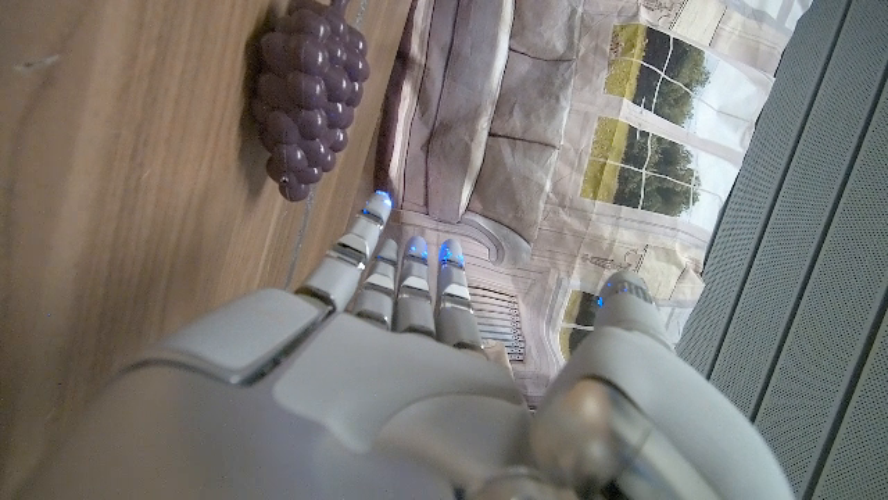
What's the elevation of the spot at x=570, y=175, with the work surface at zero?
~39.6 centimetres
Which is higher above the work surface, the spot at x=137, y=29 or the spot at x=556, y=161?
the spot at x=556, y=161
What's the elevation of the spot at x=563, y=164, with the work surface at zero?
~37.6 centimetres
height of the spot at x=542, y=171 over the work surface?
~34.2 centimetres
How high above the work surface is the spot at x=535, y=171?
~32.9 centimetres
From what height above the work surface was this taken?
~11.8 centimetres
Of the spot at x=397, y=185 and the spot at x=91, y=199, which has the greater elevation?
the spot at x=397, y=185
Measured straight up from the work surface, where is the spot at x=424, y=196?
~12.8 centimetres
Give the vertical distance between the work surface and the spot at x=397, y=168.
~6.2 centimetres
